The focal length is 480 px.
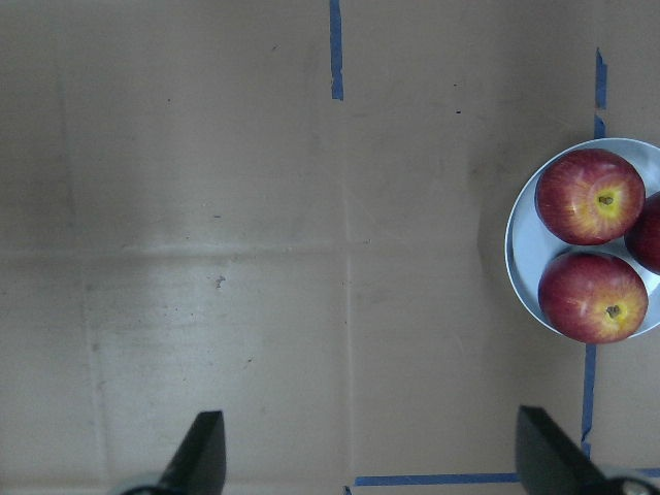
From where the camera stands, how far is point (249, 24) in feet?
1.38

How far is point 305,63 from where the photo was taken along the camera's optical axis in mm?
423

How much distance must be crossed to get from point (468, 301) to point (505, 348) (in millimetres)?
59

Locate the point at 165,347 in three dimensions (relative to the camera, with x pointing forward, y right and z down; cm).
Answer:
(46.0, -15.9, 9.4)

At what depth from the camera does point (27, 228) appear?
0.45m

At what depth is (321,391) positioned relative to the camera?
1.524ft

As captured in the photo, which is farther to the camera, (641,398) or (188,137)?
(641,398)

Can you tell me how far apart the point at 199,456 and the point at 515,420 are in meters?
0.42

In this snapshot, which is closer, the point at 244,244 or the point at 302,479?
the point at 244,244

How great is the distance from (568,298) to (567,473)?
1.030ft

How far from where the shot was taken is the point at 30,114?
1.416ft

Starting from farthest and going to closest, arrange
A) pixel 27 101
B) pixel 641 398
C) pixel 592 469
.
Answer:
pixel 641 398
pixel 27 101
pixel 592 469

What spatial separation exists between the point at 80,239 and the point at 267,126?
0.671ft

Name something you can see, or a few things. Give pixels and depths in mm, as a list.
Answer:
- plate (521, 259): 439 mm

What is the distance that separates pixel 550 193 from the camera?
38.6 centimetres

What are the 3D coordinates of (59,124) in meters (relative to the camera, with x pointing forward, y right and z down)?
(0.433, -0.247, -0.113)

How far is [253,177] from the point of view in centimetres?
43.8

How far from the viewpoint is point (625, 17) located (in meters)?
0.41
